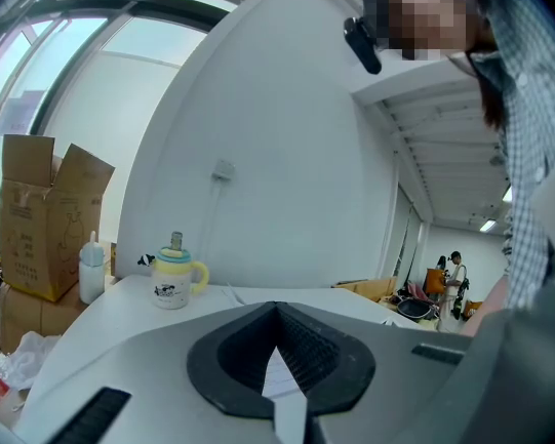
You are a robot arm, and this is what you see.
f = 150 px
I want to know how far the surface at (x=167, y=294) is from the camera. Spell it out.
thirteen inches
I'm checking: the surface at (x=351, y=207) further than 77 inches from the camera? (Y/N)
N
please estimate depth for the surface at (x=295, y=339)
Spell it out.
three inches
For the log: distance between the surface at (x=391, y=226) and the surface at (x=351, y=207)? Spell it out.
thirty-nine inches
Which of the surface at (x=202, y=274) or the surface at (x=199, y=257) is the shorter distance from the camera?
the surface at (x=202, y=274)
The surface at (x=363, y=212) closer than the surface at (x=391, y=226)? (Y/N)
Y
I want to know how far the surface at (x=295, y=339) is from the surface at (x=202, y=274). Spell it out.
eighteen inches
